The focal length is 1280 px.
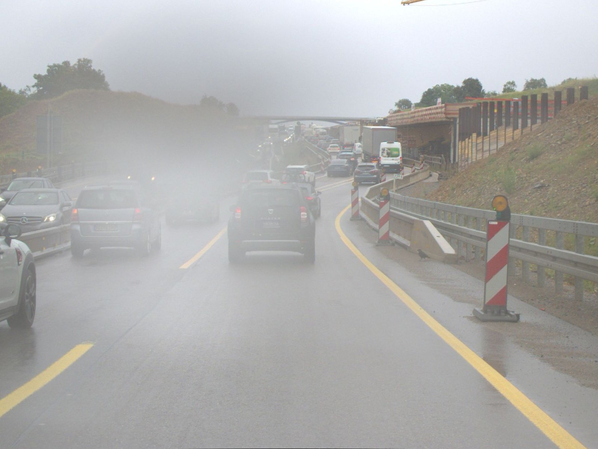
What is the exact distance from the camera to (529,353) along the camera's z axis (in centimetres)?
1531

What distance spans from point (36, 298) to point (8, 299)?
0.76 feet

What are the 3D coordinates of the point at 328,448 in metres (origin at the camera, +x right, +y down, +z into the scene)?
(0.18, 1.37, 7.87)

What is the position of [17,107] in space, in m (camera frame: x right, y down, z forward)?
(-2.38, -0.98, 10.78)

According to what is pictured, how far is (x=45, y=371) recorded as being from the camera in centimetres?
1094

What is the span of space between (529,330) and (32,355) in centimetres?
674

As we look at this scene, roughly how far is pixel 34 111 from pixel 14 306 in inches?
64.3

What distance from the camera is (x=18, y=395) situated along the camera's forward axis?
10453mm

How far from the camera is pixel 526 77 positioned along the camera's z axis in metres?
15.3

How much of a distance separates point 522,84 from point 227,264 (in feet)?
37.2

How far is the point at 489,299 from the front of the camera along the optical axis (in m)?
15.4

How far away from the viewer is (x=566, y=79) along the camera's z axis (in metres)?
15.2

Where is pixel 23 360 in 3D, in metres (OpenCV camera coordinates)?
(-2.32, 1.13, 10.78)

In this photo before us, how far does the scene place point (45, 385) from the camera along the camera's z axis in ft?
34.5

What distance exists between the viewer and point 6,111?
10735 millimetres

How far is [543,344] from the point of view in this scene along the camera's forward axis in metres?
13.4
